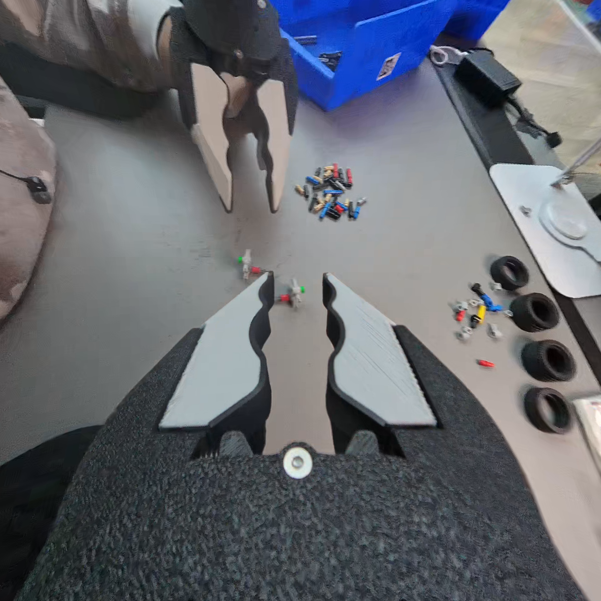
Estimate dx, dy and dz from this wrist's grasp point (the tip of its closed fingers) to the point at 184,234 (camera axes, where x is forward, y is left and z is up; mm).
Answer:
(104, 118, 53)

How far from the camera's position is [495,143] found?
0.43m

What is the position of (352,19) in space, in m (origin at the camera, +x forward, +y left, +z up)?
(0.473, -0.098, 0.528)

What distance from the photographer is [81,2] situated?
0.763 feet

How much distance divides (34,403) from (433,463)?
263 mm

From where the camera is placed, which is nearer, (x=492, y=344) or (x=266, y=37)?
(x=266, y=37)

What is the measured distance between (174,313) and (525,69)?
11.163 ft

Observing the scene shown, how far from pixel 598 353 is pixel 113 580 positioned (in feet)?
1.56

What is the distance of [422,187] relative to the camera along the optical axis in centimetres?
35.1

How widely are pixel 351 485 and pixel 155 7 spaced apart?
1.181ft

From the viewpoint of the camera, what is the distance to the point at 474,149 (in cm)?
40.7

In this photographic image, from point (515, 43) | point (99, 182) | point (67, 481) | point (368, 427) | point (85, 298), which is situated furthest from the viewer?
point (515, 43)

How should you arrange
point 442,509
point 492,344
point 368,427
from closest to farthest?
point 442,509 < point 368,427 < point 492,344

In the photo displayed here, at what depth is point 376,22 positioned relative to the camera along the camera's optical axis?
28.6cm

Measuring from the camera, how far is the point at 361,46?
0.30 metres

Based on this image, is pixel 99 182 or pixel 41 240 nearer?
pixel 41 240

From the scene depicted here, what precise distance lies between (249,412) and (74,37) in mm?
401

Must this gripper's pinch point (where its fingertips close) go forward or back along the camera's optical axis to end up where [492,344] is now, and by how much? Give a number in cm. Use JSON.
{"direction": "forward", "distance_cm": 12.9}

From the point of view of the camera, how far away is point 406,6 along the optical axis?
16.74 inches

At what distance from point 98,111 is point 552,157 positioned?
69.0cm

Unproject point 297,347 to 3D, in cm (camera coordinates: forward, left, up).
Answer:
(23.9, 0.3, -4.5)

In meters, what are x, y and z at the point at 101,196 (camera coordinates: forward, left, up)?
(0.254, 0.200, 0.105)

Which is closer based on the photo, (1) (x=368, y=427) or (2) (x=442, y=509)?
(2) (x=442, y=509)

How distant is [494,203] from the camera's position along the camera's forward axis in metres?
0.37

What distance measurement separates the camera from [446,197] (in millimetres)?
354

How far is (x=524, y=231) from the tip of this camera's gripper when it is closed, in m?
0.38

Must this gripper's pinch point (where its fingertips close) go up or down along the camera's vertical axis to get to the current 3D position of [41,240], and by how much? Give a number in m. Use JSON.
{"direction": "up", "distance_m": 0.036}
